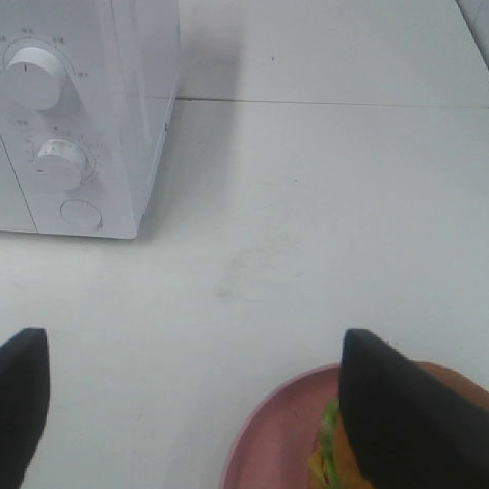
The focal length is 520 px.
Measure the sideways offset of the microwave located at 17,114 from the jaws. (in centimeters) left 12.5 centimeters
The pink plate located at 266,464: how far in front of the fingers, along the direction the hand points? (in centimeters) 16.1 centimeters
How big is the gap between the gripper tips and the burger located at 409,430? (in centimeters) 4.8 centimeters
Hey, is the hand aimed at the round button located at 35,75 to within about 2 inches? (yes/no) no
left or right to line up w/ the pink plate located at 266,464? right
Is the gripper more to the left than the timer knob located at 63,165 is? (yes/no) no
